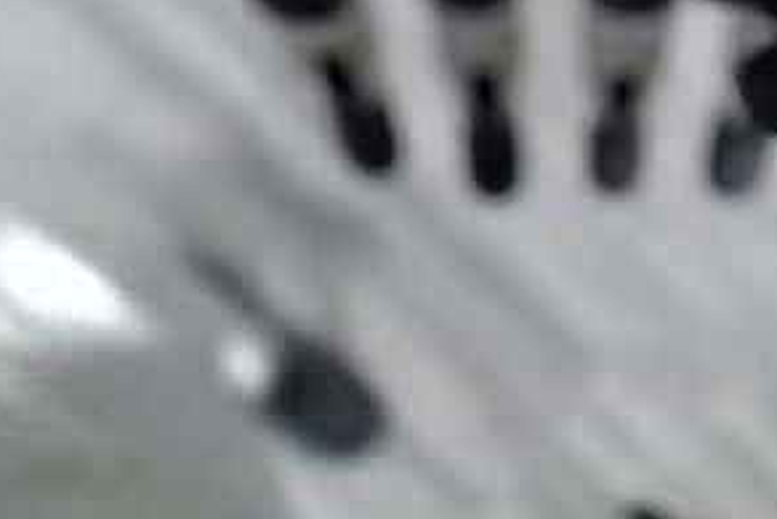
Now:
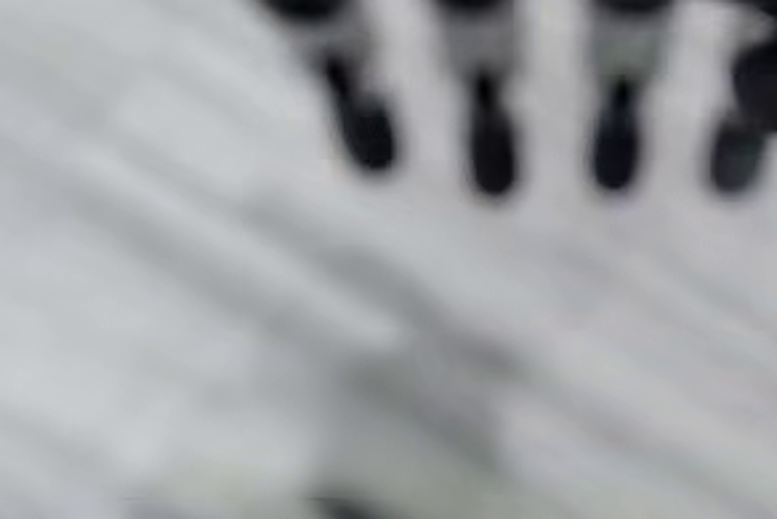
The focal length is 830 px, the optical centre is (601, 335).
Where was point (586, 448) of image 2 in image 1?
[441, 265]
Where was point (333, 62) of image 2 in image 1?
on the gripper
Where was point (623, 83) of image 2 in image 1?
on the gripper
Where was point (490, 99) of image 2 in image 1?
on the gripper
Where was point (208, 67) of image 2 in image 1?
out of view
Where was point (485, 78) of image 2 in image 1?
on the gripper
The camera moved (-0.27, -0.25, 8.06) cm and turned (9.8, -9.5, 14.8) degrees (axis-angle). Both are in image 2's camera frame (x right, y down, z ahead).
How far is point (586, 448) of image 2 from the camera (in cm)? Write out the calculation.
Match in image 1: (441, 265)
Lens distortion: small
Corrected for the turn = (441, 265) rotated by (-9.8, 9.5, -14.8) degrees = (585, 431)
Disparity in y = 431 - 448 = -17 px
Pixels from centre = 431 - 335 = 96 px
Depth = (focal length * move down - pixels from centre * move ahead) / disparity = (830 * (-0.25) - 96 * 8.06) / (-17) = (-207.5 - 773.76) / (-17) = -981.26 / (-17) = 57.7 cm
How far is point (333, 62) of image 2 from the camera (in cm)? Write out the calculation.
Match in image 1: it moves with the camera, so can't triangulate
Depth ~ 16.6 cm
